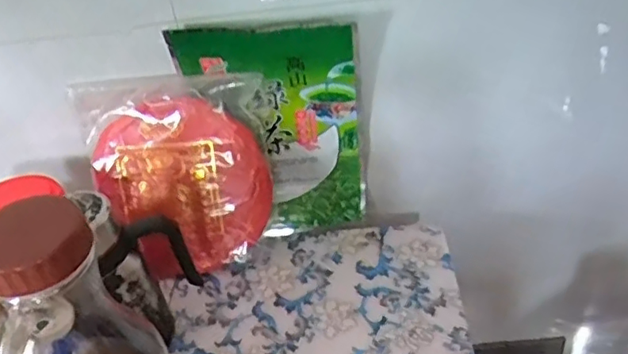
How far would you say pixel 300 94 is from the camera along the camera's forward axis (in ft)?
1.970

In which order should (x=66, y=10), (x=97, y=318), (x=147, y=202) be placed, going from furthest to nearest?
1. (x=147, y=202)
2. (x=66, y=10)
3. (x=97, y=318)

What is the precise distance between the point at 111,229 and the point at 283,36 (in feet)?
0.746

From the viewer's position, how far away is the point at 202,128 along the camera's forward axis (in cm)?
59.1

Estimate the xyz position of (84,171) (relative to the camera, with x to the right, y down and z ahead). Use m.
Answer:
(-0.249, -0.006, 0.651)

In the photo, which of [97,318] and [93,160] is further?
[93,160]

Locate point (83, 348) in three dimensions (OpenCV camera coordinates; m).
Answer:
(-0.149, 0.111, 0.387)

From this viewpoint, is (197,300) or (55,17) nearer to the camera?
(55,17)

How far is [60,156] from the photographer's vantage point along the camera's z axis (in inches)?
25.24

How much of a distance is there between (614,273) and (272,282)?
465mm

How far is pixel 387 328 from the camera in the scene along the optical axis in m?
0.567

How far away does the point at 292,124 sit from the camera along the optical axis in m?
0.625

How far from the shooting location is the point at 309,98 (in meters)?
0.604

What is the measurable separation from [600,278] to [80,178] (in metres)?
0.662

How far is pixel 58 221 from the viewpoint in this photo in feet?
1.143

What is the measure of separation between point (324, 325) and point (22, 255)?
0.316m

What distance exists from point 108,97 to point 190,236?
16.3 cm

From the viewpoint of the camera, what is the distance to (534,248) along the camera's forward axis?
788mm

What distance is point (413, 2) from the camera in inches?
19.54

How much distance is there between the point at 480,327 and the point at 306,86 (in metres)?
0.537

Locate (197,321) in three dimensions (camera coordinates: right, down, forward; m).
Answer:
(-0.116, 0.144, 0.600)

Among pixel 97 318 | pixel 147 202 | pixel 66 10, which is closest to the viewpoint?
pixel 97 318
